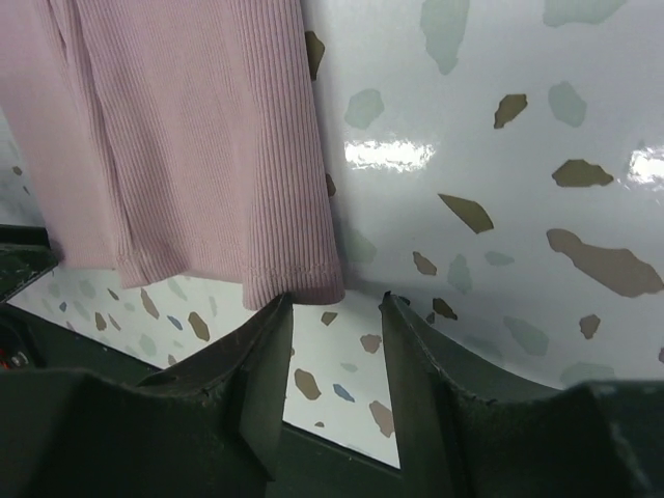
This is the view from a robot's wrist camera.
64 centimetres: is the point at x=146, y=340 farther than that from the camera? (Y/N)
N

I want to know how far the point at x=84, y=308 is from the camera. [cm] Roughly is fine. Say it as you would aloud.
twenty-nine centimetres

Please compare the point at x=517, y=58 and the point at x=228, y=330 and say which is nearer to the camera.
the point at x=517, y=58

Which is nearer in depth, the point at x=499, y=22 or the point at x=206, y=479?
the point at x=206, y=479

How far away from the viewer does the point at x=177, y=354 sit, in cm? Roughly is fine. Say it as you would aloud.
twenty-five centimetres

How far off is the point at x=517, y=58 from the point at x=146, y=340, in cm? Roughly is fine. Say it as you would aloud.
twenty-six centimetres

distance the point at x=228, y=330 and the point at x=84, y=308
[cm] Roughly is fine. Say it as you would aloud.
fifteen centimetres

